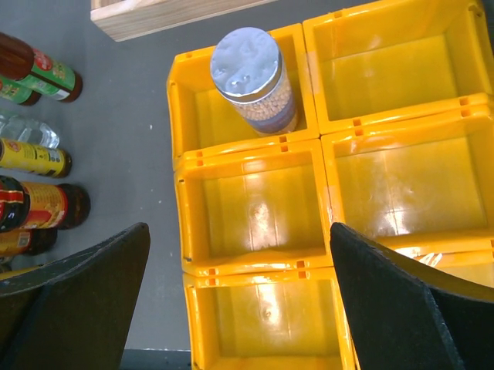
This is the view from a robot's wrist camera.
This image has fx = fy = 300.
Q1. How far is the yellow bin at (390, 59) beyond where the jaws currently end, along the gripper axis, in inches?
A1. Approx. 10.1 inches.

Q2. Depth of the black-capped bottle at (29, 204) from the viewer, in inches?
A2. It's roughly 13.6 inches from the lens.

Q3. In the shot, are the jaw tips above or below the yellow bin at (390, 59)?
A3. The jaw tips appear below the yellow bin at (390, 59) in the shot.

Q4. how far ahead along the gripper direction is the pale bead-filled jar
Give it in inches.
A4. 5.2 inches ahead.

